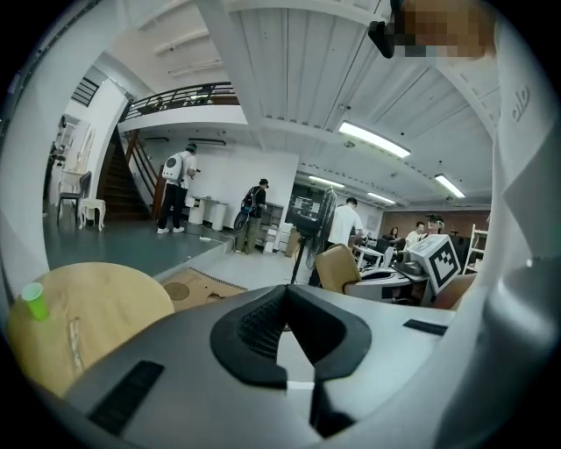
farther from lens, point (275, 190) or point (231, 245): Point (275, 190)
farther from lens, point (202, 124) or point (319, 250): Point (202, 124)
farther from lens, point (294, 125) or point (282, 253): Point (282, 253)
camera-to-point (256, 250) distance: 3.55 m
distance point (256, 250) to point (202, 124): 3.45 m
